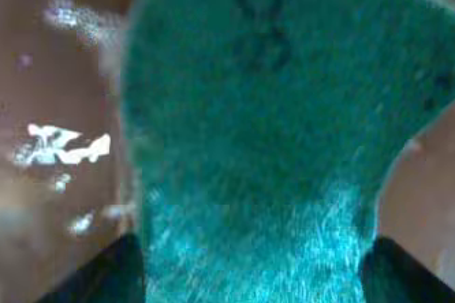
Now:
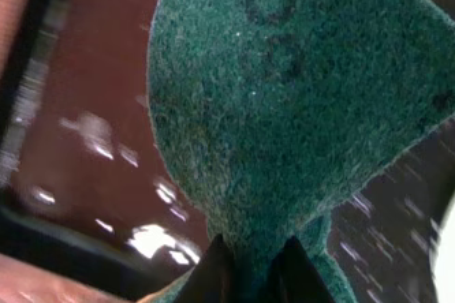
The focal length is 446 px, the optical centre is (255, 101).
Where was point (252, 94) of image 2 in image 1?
moved
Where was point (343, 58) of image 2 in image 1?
moved
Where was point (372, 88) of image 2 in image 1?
moved
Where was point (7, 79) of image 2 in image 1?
out of view
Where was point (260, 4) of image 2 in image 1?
moved
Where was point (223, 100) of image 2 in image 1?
moved
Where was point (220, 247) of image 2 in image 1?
on the gripper
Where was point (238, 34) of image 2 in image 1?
moved
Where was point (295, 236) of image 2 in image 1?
on the gripper
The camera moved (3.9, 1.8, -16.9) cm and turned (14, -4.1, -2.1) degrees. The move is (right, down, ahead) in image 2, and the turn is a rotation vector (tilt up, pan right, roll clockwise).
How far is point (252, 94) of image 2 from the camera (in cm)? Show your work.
Match in image 1: it moved, so can't triangulate
Depth by eye ≈ 8.1 cm
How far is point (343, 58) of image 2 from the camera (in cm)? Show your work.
Match in image 1: it moved, so can't triangulate
Depth by eye ≈ 7.8 cm
